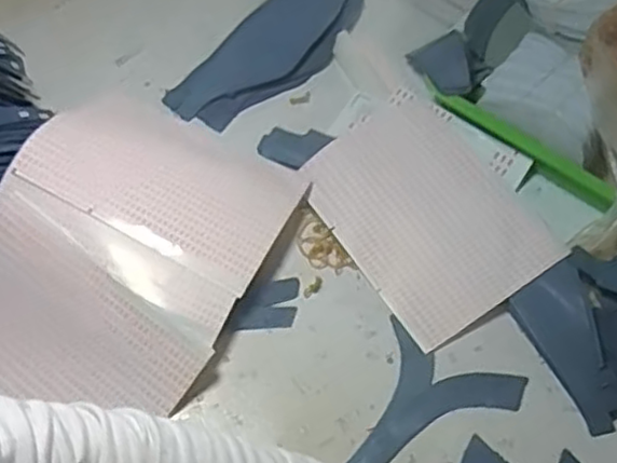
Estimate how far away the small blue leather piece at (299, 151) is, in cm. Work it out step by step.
Edges: (257, 151), (332, 136)
Actual size ≈ 7.0 cm
Size in pixels = √((332 − 257)² + (151 − 136)²) = 76 px
Focal length ≈ 720 px
Depth = focal length × actual size ÷ size in pixels = 720 × 7.0 ÷ 76 = 66.3 cm
